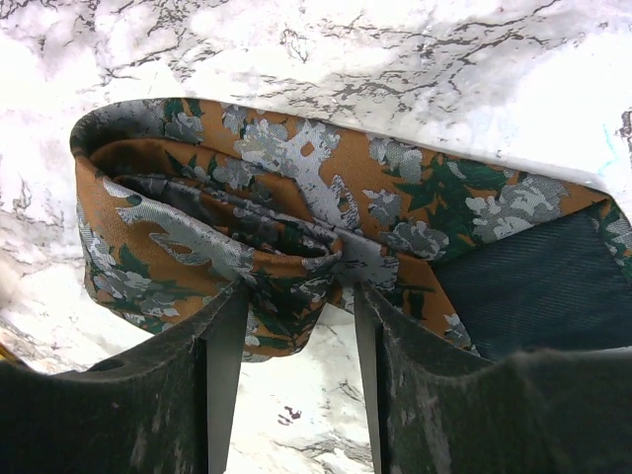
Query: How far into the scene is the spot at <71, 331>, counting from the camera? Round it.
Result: 29 centimeters
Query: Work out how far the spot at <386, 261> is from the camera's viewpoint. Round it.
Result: 14 centimeters
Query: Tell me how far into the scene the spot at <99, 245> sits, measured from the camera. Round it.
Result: 13 centimeters
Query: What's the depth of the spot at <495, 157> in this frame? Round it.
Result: 12 centimeters
